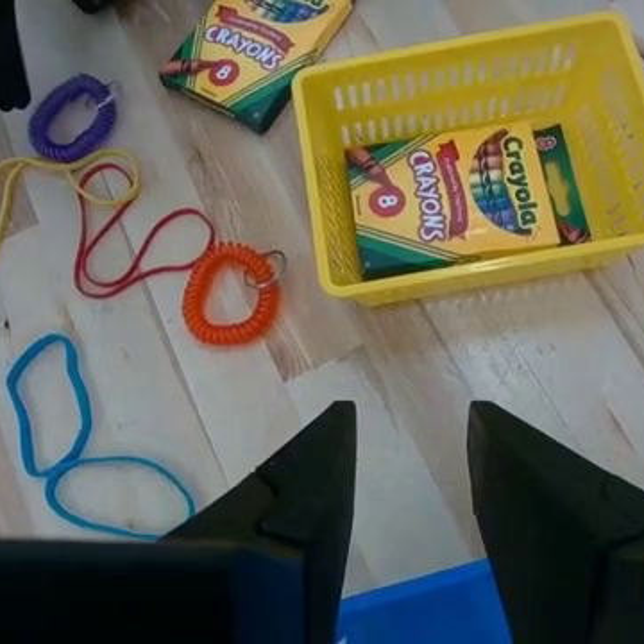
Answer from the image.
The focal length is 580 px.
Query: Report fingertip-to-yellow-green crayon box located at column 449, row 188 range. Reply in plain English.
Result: The yellow-green crayon box located at column 449, row 188 lies roughly 205 mm from the fingertips.
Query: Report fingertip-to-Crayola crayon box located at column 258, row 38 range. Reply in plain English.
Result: The Crayola crayon box located at column 258, row 38 lies roughly 295 mm from the fingertips.
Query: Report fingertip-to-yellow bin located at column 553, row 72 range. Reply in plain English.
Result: The yellow bin lies roughly 239 mm from the fingertips.
